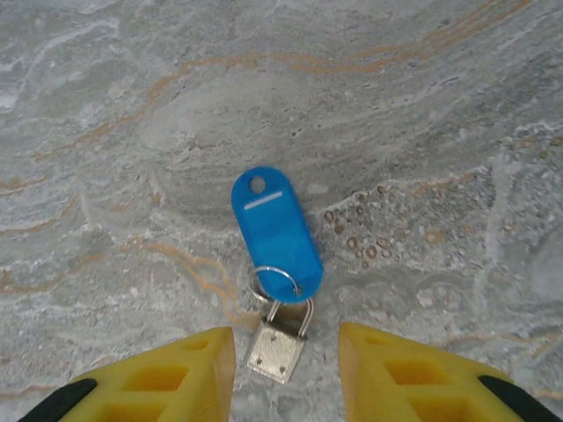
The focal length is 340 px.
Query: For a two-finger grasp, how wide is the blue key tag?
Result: 2.2 centimeters
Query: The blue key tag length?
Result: 4.9 centimeters
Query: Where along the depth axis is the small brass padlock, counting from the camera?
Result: 12.6 centimeters
